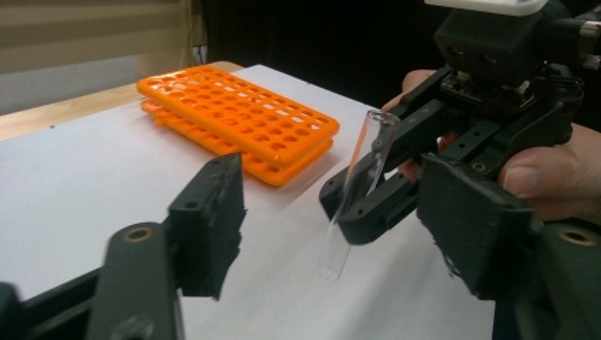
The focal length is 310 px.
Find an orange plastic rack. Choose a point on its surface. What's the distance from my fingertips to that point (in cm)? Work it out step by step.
Where the fingertips would meet: at (327, 175), depth ≈ 11.2 cm
Orange plastic rack: at (228, 114), depth ≈ 35.9 cm
Forward = object depth - fingertip depth = 35.9 - 11.2 = 24.7 cm
Right of the fingertips ≈ -9.3 cm
Down from the fingertips ≈ -6.8 cm
Distance = √(forward² + right² + down²) = √(24.7² + (-9.3)² + (-6.8)²) = 27.3 cm
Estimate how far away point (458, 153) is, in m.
0.147
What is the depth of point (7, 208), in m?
0.264
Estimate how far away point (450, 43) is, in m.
0.152
